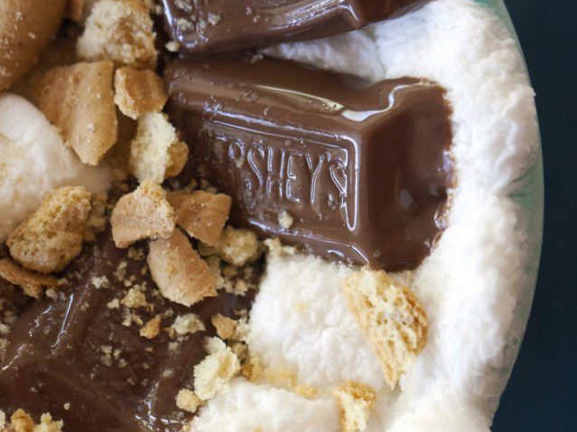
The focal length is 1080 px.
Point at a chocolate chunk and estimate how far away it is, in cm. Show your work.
Position in the image: (319, 154)
Edge pixels: (170, 94), (444, 206)
Span in the image = sqrt((444 - 170)^2 + (206 - 94)^2) = 296 px
True span ≈ 3.2 cm
Depth = focal length * true span / span in the image = 1080 * 3.2 / 296 = 11.7 cm
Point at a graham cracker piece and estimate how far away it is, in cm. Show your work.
Position in the image: (387, 320)
Edge pixels: (363, 269), (409, 365)
Span in the image = sqrt((409 - 363)^2 + (365 - 269)^2) = 106 px
True span ≈ 1.1 cm
Depth = focal length * true span / span in the image = 1080 * 1.1 / 106 = 11.2 cm
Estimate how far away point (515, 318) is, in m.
0.112
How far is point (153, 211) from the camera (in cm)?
11.7
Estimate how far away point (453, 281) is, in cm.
11.3
